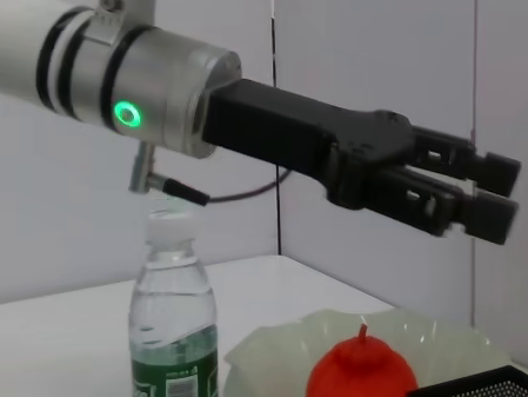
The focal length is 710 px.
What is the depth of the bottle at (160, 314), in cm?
47.3
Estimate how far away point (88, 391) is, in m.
0.614
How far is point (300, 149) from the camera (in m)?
0.352
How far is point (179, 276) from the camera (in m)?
0.483
